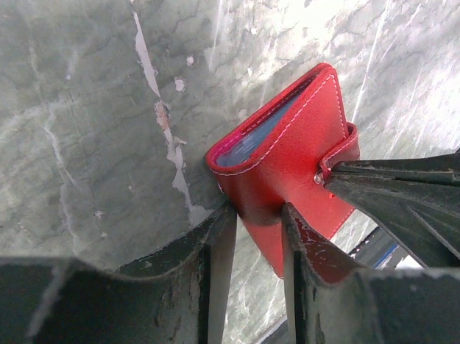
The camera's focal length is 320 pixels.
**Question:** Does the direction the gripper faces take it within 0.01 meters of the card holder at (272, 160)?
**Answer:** No

